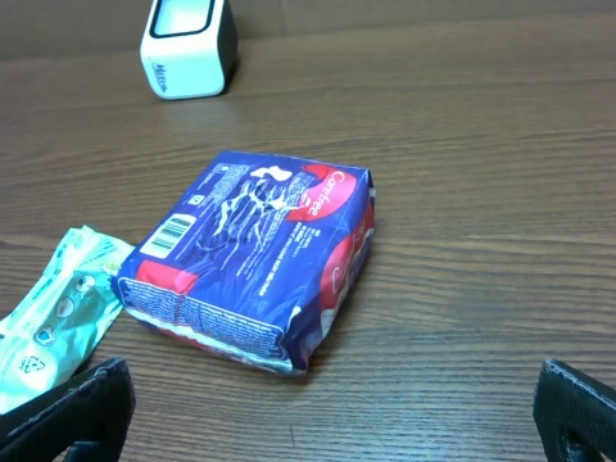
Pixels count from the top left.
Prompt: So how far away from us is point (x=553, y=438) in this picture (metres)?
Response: 0.084 metres.

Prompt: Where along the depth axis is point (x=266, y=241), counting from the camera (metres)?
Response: 0.231 metres.

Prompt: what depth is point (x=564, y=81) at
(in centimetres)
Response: 39.1 centimetres.

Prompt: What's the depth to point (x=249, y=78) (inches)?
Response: 19.9 inches.

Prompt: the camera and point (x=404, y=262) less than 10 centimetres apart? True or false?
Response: False.

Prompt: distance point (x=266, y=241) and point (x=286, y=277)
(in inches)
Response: 1.1 inches.

